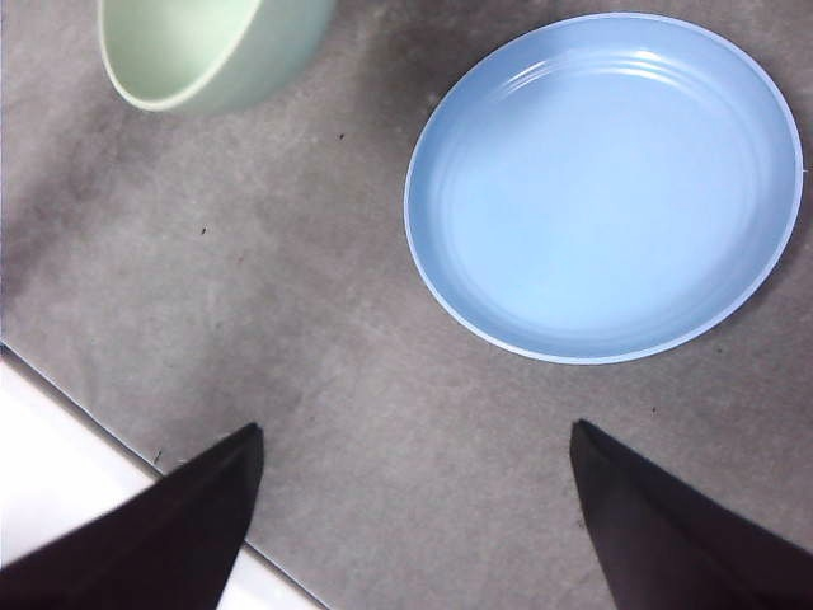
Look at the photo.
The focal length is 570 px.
Q1. Does the bowl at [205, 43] lie closer than 200 mm to the tips of the claw? Answer yes or no.
A1. No

Q2. If we only count the gripper's forward direction, how far is the plate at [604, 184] from the fingertips?
A2. Roughly 222 mm

Q3. Is the target, the plate, left or right of where the fingers are?
A3. Right

Q4. As viewed from the wrist camera, by how much is the plate above or below the gripper's line?
A4. Up 17 mm

